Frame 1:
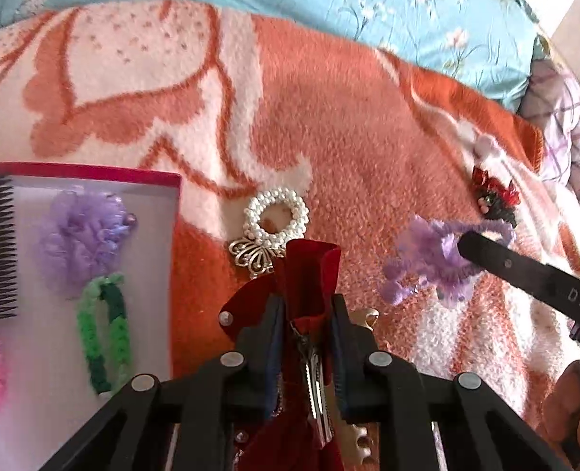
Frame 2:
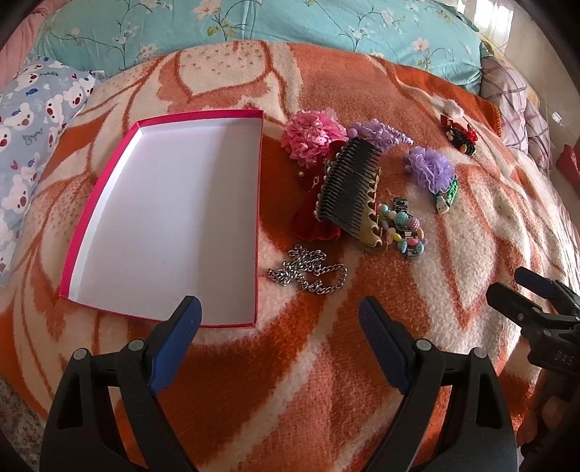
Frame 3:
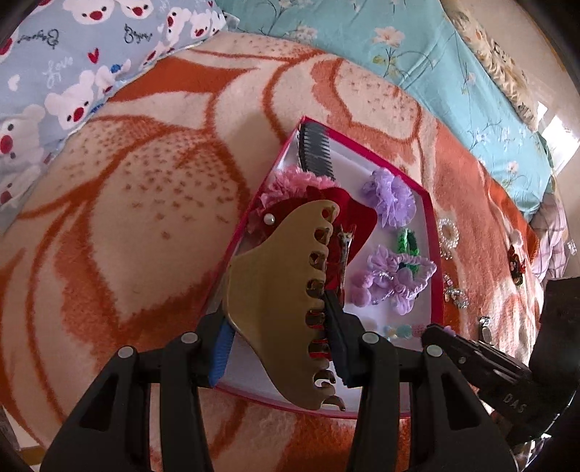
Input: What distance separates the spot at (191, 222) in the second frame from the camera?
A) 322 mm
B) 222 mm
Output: B
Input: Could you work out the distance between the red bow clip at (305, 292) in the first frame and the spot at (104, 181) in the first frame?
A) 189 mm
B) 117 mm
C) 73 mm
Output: A
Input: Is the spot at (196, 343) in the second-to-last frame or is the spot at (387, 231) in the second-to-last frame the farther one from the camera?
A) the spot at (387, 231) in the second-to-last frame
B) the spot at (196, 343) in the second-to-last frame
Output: A
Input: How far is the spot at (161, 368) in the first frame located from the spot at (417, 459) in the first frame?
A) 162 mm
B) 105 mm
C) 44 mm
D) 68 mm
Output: A
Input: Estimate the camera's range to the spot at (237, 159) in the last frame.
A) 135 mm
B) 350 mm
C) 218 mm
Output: C
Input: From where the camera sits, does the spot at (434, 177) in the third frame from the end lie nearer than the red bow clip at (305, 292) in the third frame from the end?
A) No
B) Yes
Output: A
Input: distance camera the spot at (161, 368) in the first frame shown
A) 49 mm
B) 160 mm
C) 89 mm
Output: B
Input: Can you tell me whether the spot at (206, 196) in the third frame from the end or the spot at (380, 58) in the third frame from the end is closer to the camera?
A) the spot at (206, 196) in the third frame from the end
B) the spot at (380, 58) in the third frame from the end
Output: A
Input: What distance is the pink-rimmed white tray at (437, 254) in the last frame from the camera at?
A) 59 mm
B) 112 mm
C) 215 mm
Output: C
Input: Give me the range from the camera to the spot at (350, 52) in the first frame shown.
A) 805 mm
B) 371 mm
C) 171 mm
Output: B
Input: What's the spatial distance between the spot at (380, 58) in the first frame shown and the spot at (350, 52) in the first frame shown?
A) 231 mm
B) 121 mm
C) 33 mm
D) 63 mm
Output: D
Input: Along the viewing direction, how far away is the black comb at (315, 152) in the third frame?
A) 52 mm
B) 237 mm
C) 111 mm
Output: B
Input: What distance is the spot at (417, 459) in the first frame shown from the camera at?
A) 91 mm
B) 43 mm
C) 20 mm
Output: B
